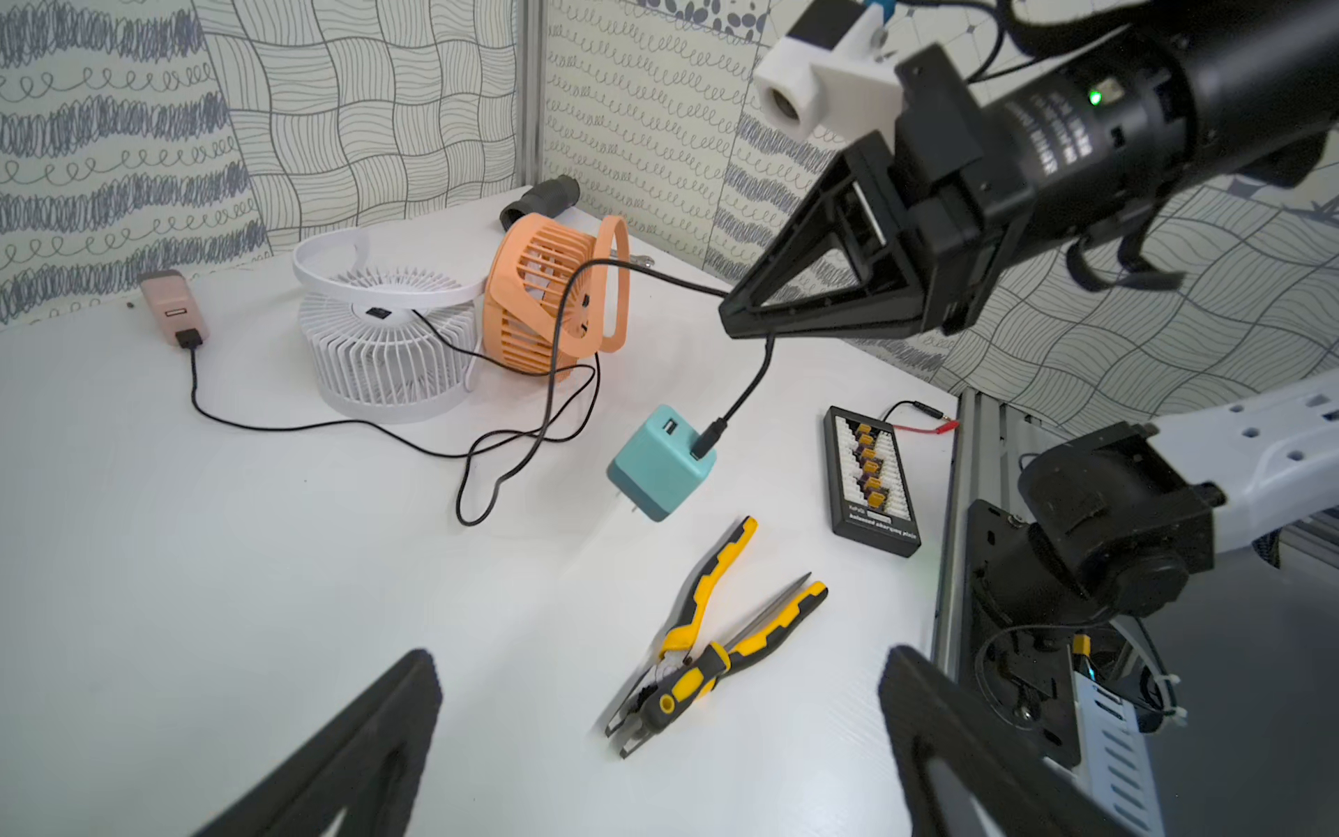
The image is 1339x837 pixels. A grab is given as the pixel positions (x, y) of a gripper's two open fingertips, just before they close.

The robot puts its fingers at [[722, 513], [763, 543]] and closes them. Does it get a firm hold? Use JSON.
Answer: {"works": false, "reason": "off_balance"}

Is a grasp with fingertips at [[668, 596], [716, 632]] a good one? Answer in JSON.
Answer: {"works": true}

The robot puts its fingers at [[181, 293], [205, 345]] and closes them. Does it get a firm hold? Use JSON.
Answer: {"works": true}

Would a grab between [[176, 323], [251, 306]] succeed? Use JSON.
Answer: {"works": false, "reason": "finger_hits_object"}

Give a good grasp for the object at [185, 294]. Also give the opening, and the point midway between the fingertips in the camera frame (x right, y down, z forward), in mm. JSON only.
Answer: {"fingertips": [[143, 330], [220, 315]], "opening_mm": 49, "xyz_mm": [-401, -67, 393]}

